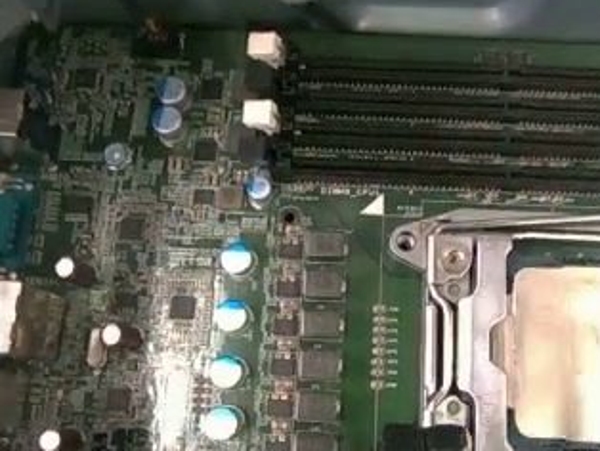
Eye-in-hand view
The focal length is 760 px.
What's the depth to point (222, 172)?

0.215 meters

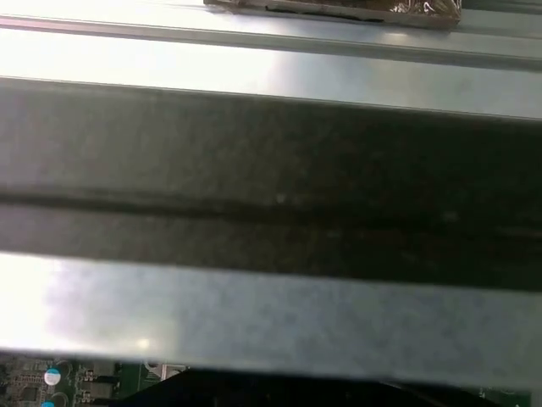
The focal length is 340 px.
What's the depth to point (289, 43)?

0.209 meters

